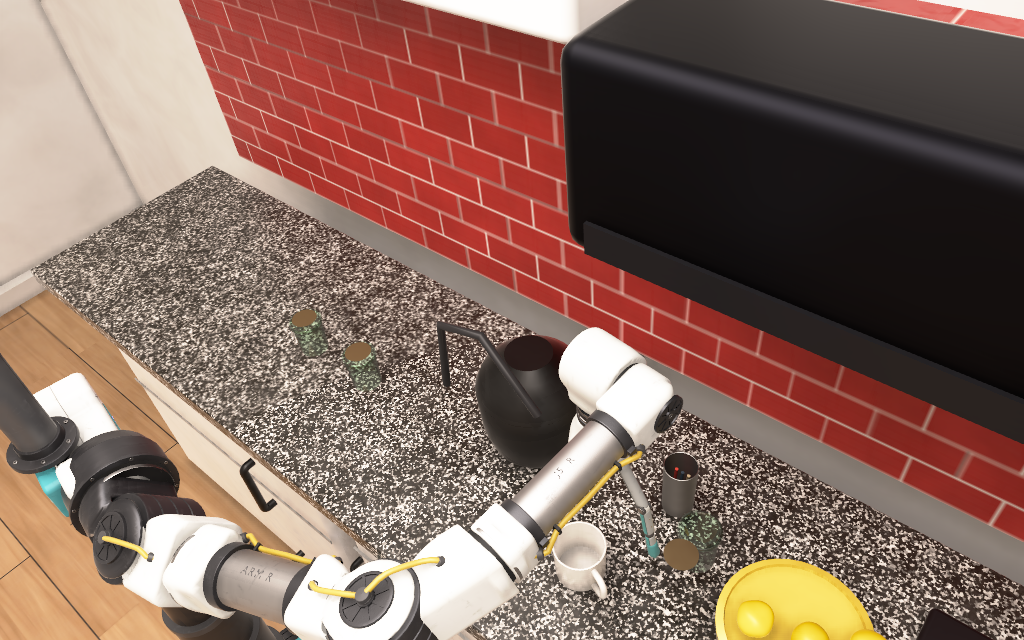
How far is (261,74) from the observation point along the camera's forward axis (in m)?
2.045

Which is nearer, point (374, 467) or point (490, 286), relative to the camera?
point (374, 467)

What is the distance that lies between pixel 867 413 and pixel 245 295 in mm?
1441

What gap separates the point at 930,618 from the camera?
1219 mm

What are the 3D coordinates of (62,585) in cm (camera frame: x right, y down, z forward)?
(-141.0, 83.3, 245.2)

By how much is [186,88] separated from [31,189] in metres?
1.197

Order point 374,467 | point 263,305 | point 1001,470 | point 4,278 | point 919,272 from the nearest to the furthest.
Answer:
point 919,272 < point 1001,470 < point 374,467 < point 263,305 < point 4,278

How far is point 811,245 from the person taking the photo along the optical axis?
81.0 centimetres

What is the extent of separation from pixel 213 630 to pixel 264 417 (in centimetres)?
45.1

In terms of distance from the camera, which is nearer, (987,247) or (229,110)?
(987,247)

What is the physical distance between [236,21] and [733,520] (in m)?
1.658

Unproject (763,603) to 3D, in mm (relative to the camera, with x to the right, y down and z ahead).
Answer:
(380, 428, 1180)

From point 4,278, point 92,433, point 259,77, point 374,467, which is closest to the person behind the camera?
point 92,433

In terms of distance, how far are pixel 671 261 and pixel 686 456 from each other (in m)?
0.536

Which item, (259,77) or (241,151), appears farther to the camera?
(241,151)

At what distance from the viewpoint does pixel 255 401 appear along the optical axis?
1.704 meters

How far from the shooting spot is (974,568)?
1.291 m

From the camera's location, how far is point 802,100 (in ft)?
2.436

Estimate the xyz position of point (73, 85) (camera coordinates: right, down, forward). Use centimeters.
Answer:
(-188.1, -100.6, 335.3)

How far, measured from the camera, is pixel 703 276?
3.025 ft

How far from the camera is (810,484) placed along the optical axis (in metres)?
1.432

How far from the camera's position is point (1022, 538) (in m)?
1.301

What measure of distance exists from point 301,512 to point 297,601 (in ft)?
4.254
